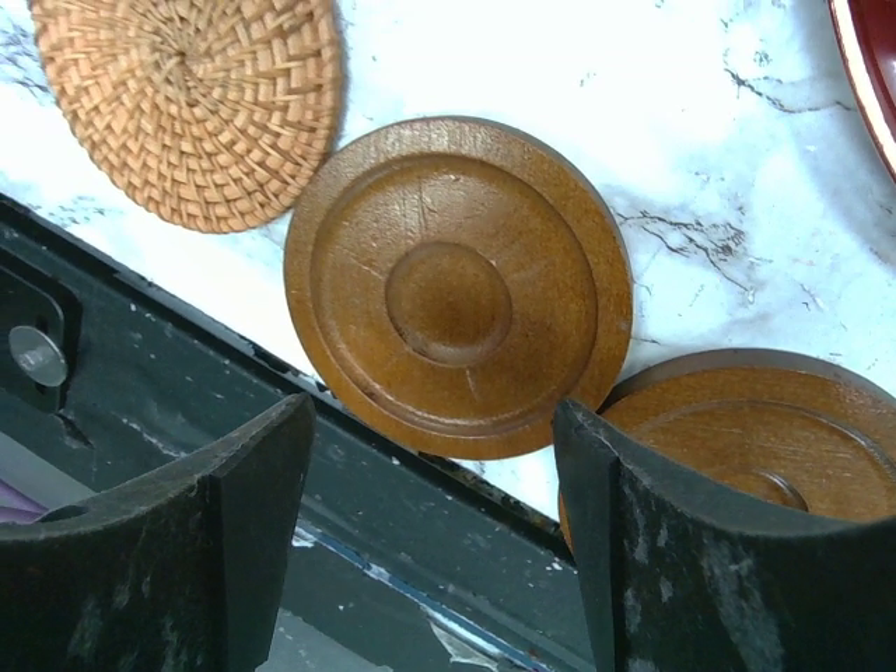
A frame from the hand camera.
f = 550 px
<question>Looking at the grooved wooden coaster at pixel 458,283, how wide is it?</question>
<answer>109 mm.</answer>
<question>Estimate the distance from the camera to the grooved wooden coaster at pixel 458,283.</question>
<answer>169 mm.</answer>
